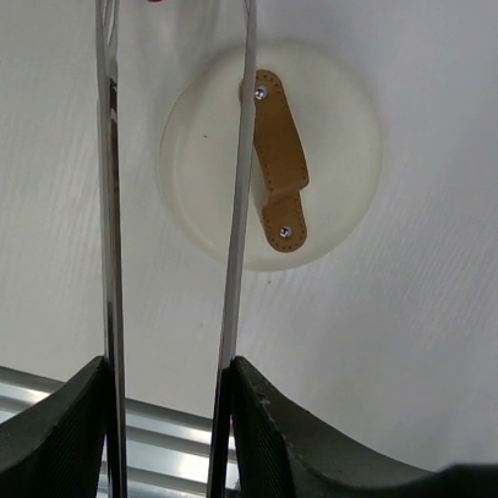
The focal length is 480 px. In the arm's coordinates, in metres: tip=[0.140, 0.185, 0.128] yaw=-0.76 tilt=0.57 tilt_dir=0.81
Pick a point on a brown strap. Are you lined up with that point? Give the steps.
Brown strap: pixel (275, 137)
Spot straight below the gripper: (170, 270)
Gap right in the image: about 0.045 m
Gap up in the image: about 0.069 m
Image right, in the arm's axes = (cos(yaw), sin(yaw)) = (cos(-0.76), sin(-0.76)) = (0.725, -0.689)
Image up, in the arm's axes = (-sin(yaw), cos(yaw)) = (0.689, 0.725)
Move = gap right * image right + gap up * image up = 0.045 * (0.725, -0.689) + 0.069 * (0.689, 0.725) = (0.080, 0.019) m
Target = tip + move = (0.140, 0.185) + (0.080, 0.019) = (0.220, 0.204) m
Distance to move = sqrt(0.080^2 + 0.019^2) = 0.082 m
Lined up (within 0.02 m)? 0.082 >= 0.02, so no
